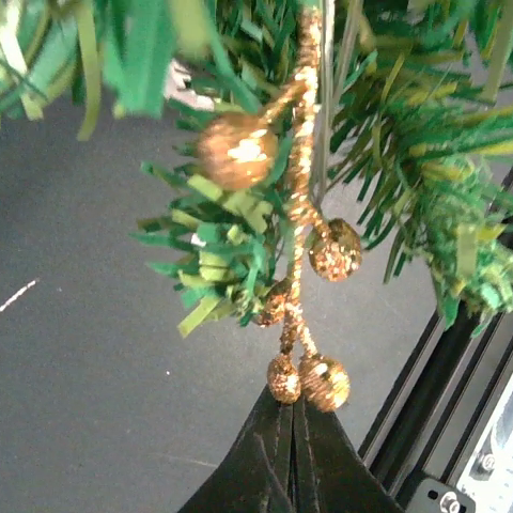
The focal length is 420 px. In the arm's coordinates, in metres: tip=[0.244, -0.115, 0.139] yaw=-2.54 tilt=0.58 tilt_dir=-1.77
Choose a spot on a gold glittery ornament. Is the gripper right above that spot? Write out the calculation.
Gold glittery ornament: at (336, 257)
Going straight down, the gripper lands at: (189, 310)
Gap right in the picture ≈ 0.000 m
Gap up in the picture ≈ 0.035 m
Picture right, in the arm's axes = (cos(yaw), sin(yaw)) = (cos(-2.54), sin(-2.54)) = (-0.824, -0.566)
Picture up, in the arm's axes = (-sin(yaw), cos(yaw)) = (0.566, -0.824)
Move = gap right * picture right + gap up * picture up = 0.000 * (-0.824, -0.566) + 0.035 * (0.566, -0.824) = (0.020, -0.029) m
Goal = tip + move = (0.244, -0.115) + (0.020, -0.029) = (0.264, -0.144) m
Distance to move = sqrt(0.020^2 + (-0.029)^2) = 0.035 m
Lined up (within 0.02 m)? 0.035 >= 0.02, so no
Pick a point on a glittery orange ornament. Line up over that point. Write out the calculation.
Glittery orange ornament: at (326, 387)
Going straight down, the gripper lands at: (189, 310)
Gap right in the picture ≈ -0.002 m
Gap up in the picture ≈ 0.010 m, ignoring height (the point only appears below the landing spot because of the viewpoint)
Picture right, in the arm's axes = (cos(yaw), sin(yaw)) = (cos(-2.54), sin(-2.54)) = (-0.824, -0.566)
Picture up, in the arm's axes = (-sin(yaw), cos(yaw)) = (0.566, -0.824)
Move = gap right * picture right + gap up * picture up = -0.002 * (-0.824, -0.566) + 0.010 * (0.566, -0.824) = (0.007, -0.007) m
Goal = tip + move = (0.244, -0.115) + (0.007, -0.007) = (0.251, -0.122) m
Distance to move = sqrt(0.007^2 + (-0.007)^2) = 0.010 m
Lined up already (within 0.02 m)? 0.010 < 0.02, so yes
